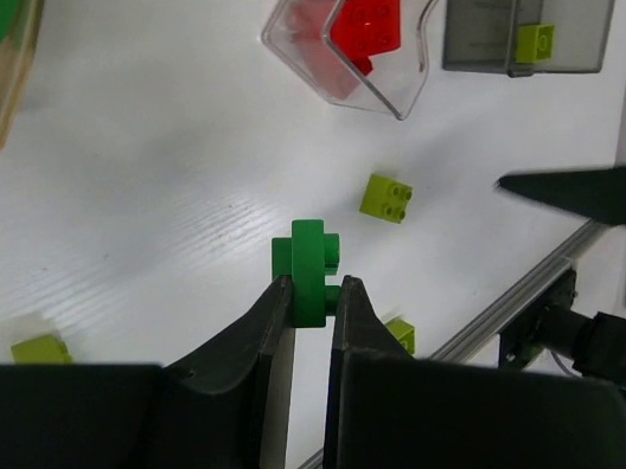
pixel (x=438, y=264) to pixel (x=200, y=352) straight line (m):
0.401
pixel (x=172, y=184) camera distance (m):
0.268
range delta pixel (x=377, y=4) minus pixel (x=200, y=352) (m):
0.177
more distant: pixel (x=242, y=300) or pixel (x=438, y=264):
pixel (x=438, y=264)
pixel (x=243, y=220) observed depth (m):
0.305
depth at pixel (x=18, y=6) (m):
0.186
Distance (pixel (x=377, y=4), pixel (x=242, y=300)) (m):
0.205
